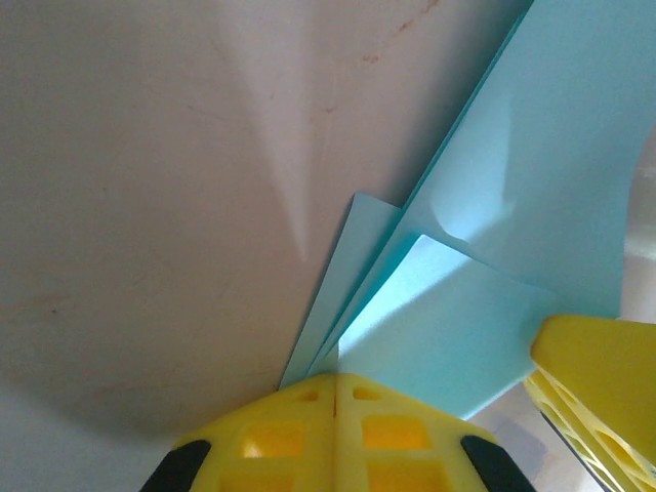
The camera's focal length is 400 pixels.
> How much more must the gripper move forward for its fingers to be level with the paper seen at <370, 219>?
roughly 0.3in
